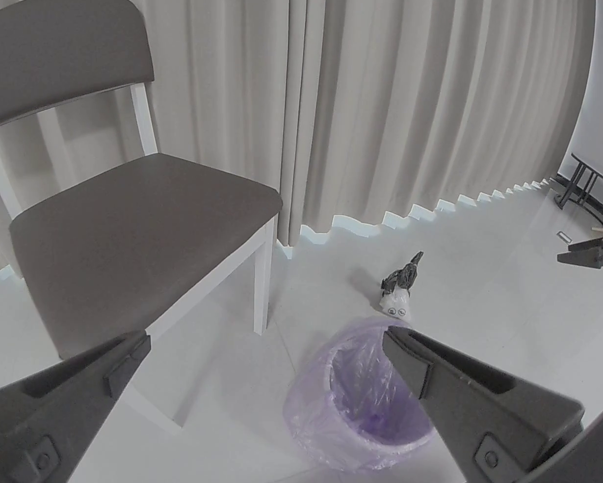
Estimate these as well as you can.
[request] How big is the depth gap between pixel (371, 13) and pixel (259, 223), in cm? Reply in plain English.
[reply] The camera's distance to pixel (371, 13) is greater than its distance to pixel (259, 223) by 19 cm.
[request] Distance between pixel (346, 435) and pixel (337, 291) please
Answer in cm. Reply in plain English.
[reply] From pixel (346, 435) to pixel (337, 291) it is 52 cm.
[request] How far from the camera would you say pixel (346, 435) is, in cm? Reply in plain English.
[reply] Pixel (346, 435) appears at a camera distance of 34 cm.
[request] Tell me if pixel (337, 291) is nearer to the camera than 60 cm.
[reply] No.
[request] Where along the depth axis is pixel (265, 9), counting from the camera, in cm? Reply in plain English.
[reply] Relative to the camera, pixel (265, 9) sits at a depth of 45 cm.
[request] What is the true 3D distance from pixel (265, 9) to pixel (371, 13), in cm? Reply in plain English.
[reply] The distance from pixel (265, 9) to pixel (371, 13) is 33 cm.
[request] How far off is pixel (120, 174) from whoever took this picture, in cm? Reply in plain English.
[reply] Pixel (120, 174) has a depth from the camera of 41 cm.
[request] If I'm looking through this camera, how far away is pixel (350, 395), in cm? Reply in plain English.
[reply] Seen from the camera, pixel (350, 395) lies at a depth of 45 cm.
